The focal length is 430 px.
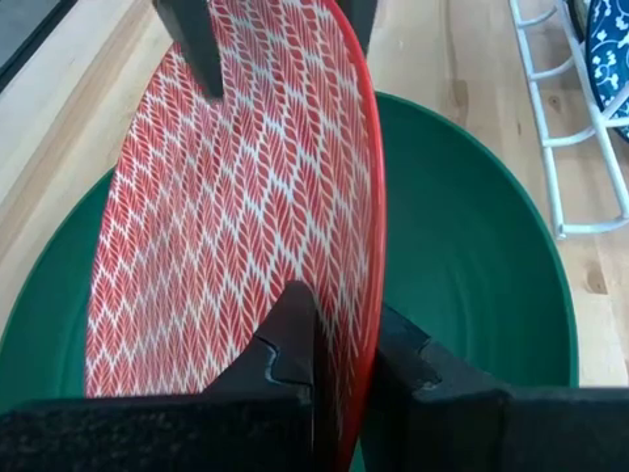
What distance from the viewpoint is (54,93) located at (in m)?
0.32

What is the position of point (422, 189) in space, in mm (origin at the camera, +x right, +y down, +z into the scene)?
(54, -23, 214)

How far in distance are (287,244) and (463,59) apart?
277 millimetres

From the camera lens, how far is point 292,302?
3.60 inches

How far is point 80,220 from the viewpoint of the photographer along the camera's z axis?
21.3cm

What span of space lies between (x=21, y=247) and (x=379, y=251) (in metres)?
0.25

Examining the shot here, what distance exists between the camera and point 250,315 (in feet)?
0.39

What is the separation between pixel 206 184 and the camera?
14.5 centimetres

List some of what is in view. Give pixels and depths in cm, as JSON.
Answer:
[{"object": "red-and-white plate", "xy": [241, 184], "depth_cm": 13.1}]

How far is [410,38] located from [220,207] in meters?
0.27

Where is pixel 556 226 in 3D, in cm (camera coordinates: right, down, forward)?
(13.6, -0.6, 24.3)

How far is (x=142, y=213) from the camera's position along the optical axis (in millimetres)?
167

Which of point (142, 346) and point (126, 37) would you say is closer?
point (142, 346)

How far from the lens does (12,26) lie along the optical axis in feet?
1.19

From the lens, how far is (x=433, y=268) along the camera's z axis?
20.9 centimetres

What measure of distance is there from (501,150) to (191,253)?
21.5cm

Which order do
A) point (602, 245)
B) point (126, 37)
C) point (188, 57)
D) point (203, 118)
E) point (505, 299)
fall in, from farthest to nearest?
point (126, 37), point (602, 245), point (505, 299), point (203, 118), point (188, 57)
